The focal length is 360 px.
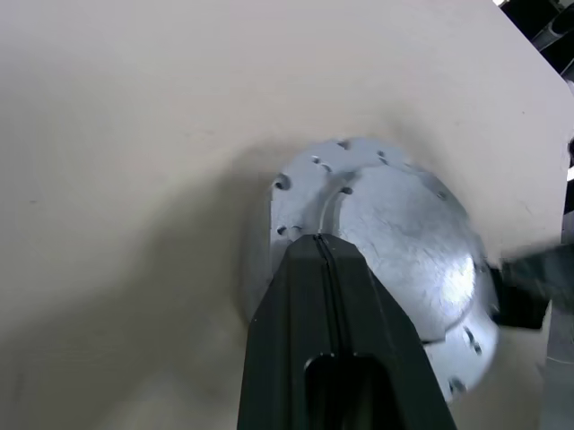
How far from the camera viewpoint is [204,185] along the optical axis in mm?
128

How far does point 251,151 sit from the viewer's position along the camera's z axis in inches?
5.71

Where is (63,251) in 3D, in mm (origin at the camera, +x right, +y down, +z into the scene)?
(-63, 9, 97)

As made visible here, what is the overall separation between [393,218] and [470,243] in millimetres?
33

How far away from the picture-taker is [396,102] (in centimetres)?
21.6

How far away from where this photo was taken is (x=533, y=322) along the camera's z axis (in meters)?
0.132

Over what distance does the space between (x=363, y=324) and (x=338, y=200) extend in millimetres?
56

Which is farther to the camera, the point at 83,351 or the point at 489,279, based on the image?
the point at 489,279

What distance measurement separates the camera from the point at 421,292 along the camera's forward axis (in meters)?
0.109

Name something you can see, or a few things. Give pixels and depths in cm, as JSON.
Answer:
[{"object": "pale grey lid", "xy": [395, 223], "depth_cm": 11.4}]

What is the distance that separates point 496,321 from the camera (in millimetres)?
129

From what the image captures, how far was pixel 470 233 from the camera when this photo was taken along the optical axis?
12.6 cm

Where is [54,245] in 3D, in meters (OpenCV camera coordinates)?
(-0.065, 0.007, 0.097)

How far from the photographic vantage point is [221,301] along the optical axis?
4.51 inches

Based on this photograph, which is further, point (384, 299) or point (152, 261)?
point (152, 261)

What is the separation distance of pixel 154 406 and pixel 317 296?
0.060m

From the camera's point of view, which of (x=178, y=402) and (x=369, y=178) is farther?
(x=369, y=178)

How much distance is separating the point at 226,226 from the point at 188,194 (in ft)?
0.056
